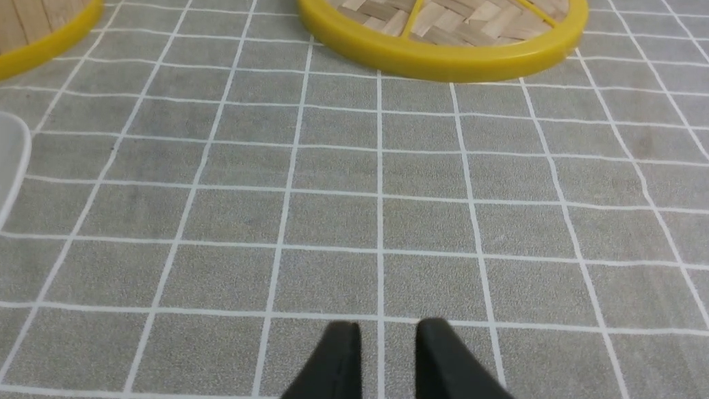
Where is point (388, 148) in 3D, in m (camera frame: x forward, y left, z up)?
(0.357, -0.020, 0.030)

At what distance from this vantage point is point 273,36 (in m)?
0.45

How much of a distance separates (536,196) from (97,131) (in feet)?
0.81

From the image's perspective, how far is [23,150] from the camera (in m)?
0.30

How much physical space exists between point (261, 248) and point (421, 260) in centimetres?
7.7

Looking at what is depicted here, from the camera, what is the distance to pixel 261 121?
372 mm

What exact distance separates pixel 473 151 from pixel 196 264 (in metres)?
0.17

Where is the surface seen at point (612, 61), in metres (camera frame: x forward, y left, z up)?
(0.444, -0.184, 0.099)

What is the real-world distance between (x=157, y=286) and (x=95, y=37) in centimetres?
23.8

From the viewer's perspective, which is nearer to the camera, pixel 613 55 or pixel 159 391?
pixel 159 391

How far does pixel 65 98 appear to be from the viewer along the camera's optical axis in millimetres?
379

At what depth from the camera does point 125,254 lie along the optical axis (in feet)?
0.95

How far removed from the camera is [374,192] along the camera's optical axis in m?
0.33

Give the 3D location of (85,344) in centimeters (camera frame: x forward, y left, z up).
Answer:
(25.1, 10.8, -5.8)

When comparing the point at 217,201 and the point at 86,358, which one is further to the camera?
the point at 217,201

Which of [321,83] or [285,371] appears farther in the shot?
[321,83]

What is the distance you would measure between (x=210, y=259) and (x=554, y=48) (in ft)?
0.91

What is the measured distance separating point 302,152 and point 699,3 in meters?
0.39

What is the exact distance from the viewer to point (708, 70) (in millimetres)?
439

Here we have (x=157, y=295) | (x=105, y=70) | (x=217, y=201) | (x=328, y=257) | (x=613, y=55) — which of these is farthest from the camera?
(x=613, y=55)

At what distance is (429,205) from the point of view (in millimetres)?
322

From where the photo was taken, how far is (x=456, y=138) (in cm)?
36.7

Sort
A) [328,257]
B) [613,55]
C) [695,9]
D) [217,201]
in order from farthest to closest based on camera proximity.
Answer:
[695,9] > [613,55] > [217,201] > [328,257]
